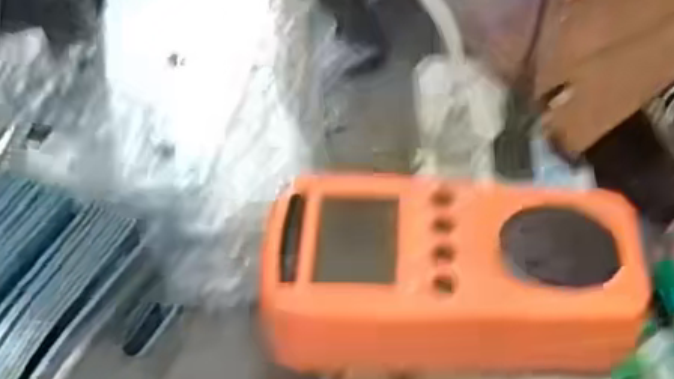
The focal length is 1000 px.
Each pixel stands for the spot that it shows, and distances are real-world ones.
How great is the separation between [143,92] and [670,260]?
0.693 feet

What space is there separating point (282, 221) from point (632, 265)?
121 mm

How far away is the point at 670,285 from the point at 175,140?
19.8cm

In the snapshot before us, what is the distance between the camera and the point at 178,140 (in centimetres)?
36.0

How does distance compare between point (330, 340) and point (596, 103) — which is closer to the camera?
point (330, 340)

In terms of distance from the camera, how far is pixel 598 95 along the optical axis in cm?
41.2

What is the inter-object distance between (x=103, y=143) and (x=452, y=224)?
13.0cm

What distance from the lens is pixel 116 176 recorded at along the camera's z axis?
0.361 metres

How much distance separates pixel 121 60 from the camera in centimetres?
37.0

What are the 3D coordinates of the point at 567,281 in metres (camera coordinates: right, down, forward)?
(0.077, 0.031, 0.328)

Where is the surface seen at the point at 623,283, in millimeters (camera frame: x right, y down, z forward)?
(96, 32, 327)

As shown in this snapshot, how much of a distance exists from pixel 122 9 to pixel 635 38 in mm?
208

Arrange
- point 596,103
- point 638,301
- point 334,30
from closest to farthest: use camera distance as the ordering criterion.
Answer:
point 638,301 < point 596,103 < point 334,30

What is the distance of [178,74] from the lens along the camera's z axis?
366mm

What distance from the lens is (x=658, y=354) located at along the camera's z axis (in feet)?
1.092

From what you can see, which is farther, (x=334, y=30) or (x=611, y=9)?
(x=334, y=30)

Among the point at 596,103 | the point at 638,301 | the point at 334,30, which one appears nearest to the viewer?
the point at 638,301

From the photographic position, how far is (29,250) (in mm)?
351

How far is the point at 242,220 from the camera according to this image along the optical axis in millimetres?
377

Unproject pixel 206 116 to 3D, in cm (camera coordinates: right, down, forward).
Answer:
(-4.6, -2.6, 36.2)

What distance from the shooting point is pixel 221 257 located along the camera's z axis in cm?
38.6

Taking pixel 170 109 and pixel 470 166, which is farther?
pixel 470 166
